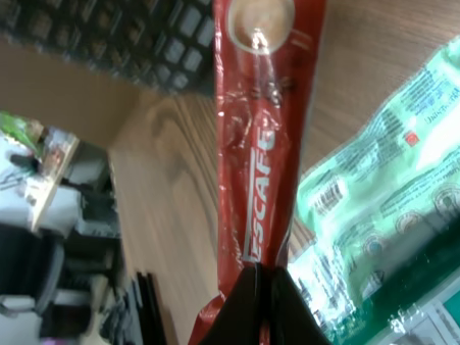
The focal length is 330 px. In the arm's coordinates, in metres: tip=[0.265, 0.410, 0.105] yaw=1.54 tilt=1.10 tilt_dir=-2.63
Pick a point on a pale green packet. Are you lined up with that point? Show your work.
Pale green packet: pixel (443, 156)
Spot straight below the gripper: (414, 297)
Gap right in the image ≈ 0.034 m
Gap up in the image ≈ 0.055 m
Image right, in the arm's axes = (cos(yaw), sin(yaw)) = (cos(1.54), sin(1.54)) = (0.031, 1.000)
Image up, in the arm's axes = (-sin(yaw), cos(yaw)) = (-1.000, 0.031)
Move = gap right × image right + gap up × image up = 0.034 × (0.031, 1.000) + 0.055 × (-1.000, 0.031) = (-0.054, 0.036) m
Goal = tip + move = (0.265, 0.410) + (-0.054, 0.036) = (0.211, 0.446) m
Length of the move = √((-0.054)² + 0.036²) = 0.065 m
Lined up (within 0.02 m)? 0.065 ≥ 0.02, so no
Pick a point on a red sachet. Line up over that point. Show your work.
Red sachet: pixel (270, 8)
Spot straight below the gripper: (414, 297)
Gap right in the image ≈ 0.030 m, after correcting for the viewing angle (in raw pixels, the point is left of the landing spot)
Gap up in the image ≈ 0.060 m
Image right, in the arm's axes = (cos(yaw), sin(yaw)) = (cos(1.54), sin(1.54)) = (0.031, 1.000)
Image up, in the arm's axes = (-sin(yaw), cos(yaw)) = (-1.000, 0.031)
Move = gap right × image right + gap up × image up = 0.030 × (0.031, 1.000) + 0.060 × (-1.000, 0.031) = (-0.059, 0.032) m
Goal = tip + move = (0.265, 0.410) + (-0.059, 0.032) = (0.206, 0.442) m
Length of the move = √((-0.059)² + 0.032²) = 0.067 m
Already lined up (within 0.02 m)? 0.067 ≥ 0.02, so no
